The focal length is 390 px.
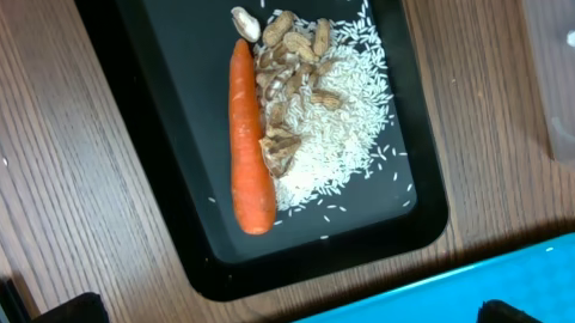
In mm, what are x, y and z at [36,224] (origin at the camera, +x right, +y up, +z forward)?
(-201, -50, 310)

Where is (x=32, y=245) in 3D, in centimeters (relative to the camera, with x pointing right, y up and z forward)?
(-20.7, -6.9, 31.4)

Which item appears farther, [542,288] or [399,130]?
[542,288]

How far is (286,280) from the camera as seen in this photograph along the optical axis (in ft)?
0.922

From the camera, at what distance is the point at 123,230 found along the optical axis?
309 mm

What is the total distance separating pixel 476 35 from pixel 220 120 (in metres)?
0.192

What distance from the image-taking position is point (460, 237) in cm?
30.3

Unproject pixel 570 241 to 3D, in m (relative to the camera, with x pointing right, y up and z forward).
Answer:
(0.220, -0.062, 0.292)

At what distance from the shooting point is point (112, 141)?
0.295 m

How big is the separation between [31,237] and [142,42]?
182 millimetres

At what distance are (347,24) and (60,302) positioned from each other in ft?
1.049

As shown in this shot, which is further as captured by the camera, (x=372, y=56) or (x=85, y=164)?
(x=85, y=164)

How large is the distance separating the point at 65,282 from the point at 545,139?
0.398 metres

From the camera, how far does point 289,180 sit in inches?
11.23

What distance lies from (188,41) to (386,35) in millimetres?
137

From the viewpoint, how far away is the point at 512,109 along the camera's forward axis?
283 mm

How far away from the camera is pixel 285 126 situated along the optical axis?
0.868 feet

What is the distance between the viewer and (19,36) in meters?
0.282

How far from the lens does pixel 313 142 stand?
272 millimetres

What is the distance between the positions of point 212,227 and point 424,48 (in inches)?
8.14
